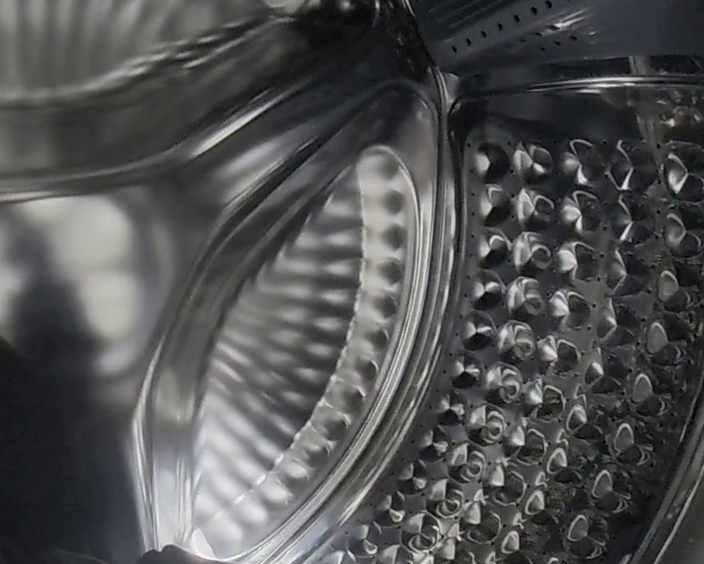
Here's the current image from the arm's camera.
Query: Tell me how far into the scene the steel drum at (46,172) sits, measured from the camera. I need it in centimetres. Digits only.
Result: 13.3
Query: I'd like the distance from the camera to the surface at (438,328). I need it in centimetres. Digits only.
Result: 33.0
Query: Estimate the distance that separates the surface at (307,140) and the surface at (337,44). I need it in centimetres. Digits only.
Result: 6.9
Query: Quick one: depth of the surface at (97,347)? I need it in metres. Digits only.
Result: 0.149
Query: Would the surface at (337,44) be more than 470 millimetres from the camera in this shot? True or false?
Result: false
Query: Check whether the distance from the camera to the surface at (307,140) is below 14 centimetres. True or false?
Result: false
